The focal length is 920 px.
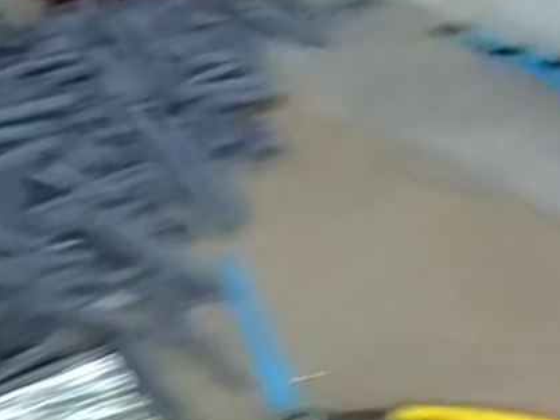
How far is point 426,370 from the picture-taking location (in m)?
0.615

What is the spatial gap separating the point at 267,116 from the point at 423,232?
15.7cm

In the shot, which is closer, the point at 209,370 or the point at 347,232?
the point at 209,370

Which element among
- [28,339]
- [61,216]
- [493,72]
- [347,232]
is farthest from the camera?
[493,72]

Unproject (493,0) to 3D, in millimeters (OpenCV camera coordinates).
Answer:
(191, -186, 835)

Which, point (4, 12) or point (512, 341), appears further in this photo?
point (4, 12)

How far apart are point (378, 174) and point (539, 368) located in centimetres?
17.1

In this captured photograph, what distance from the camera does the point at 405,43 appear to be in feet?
2.822

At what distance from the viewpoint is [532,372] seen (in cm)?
56.8

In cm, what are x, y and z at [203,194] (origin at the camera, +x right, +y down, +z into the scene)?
(-5.2, -1.0, 62.9)

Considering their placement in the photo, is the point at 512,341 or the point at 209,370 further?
the point at 512,341

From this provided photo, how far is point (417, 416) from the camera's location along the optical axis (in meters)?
0.467

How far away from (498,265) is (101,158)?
274mm

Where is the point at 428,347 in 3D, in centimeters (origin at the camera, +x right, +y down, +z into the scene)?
(10.1, 9.3, 61.3)

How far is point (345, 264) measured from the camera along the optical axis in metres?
0.643

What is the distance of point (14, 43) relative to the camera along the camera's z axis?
2.237 ft

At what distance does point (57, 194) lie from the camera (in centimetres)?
58.9

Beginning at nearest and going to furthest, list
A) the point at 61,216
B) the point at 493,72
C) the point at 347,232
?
the point at 61,216, the point at 347,232, the point at 493,72

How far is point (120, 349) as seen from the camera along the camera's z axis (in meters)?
0.508

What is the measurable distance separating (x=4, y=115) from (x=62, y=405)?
23.5cm

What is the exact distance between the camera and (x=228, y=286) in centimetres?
55.9

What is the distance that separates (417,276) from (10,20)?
35.2 centimetres

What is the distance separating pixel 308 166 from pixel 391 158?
0.209ft
